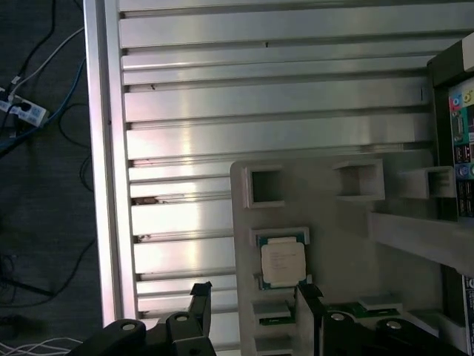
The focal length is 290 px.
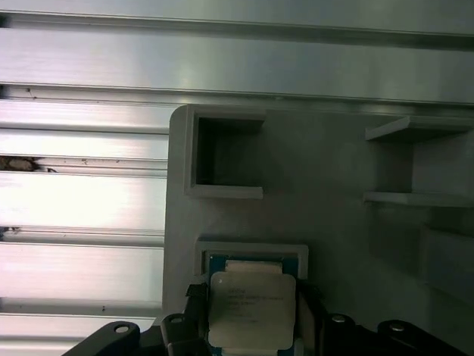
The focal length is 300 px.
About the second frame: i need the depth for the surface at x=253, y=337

14.4 cm

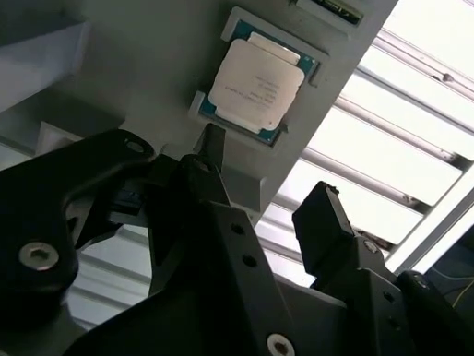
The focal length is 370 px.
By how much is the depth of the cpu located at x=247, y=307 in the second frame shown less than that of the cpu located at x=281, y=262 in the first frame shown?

14.4 cm

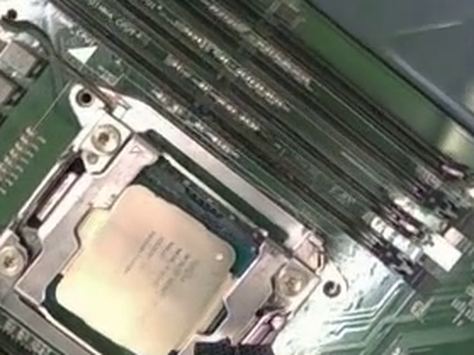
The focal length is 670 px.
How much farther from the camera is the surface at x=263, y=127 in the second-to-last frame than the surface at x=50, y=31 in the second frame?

4.5 cm

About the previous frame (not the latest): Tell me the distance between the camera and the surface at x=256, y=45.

18.9 cm

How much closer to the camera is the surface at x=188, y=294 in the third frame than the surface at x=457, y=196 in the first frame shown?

22.1 cm

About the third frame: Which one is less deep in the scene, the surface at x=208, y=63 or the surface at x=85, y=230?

The surface at x=85, y=230

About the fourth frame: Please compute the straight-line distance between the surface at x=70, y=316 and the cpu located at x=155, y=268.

3.0 cm

